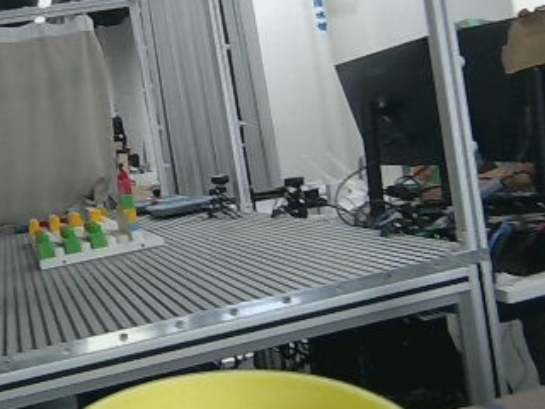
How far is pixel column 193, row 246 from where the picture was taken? 1.8 m
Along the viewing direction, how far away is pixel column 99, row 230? 1.9 m
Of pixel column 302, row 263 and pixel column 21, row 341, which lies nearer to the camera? Pixel column 21, row 341
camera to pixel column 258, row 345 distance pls 1.1 m
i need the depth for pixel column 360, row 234 1.6 m
